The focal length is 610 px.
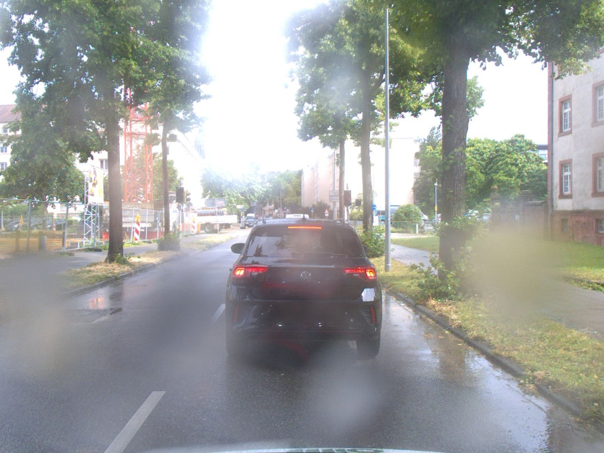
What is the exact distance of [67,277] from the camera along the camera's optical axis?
15.4 m

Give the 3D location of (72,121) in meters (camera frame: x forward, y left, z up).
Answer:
(17.86, 6.74, 2.93)

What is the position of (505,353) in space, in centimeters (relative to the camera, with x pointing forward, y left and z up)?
(689, -230, -136)

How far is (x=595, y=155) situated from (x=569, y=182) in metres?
3.31

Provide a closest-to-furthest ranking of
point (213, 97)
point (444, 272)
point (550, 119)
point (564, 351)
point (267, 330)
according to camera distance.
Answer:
point (267, 330), point (564, 351), point (444, 272), point (213, 97), point (550, 119)

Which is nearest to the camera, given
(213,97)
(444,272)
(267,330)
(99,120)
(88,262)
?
(267,330)

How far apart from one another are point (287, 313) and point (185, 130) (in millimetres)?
19894

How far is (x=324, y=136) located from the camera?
34.4 meters

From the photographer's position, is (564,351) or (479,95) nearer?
(564,351)

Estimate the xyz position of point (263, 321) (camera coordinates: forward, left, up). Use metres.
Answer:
(6.30, 0.40, -0.93)

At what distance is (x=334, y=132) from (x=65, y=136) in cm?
2085

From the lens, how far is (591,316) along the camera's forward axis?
9044mm

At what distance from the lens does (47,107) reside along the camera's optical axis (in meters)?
19.3

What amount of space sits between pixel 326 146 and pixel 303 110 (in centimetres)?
236

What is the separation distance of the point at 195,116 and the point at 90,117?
739 cm

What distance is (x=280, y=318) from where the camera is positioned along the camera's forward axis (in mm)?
6329

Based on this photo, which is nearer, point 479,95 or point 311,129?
point 479,95

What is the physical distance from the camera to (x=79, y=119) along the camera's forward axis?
59.9 ft

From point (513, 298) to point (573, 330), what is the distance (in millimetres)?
3510

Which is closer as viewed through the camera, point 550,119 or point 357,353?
point 357,353

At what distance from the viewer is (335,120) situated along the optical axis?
114 feet

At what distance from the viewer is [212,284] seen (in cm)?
633

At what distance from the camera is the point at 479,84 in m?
22.6
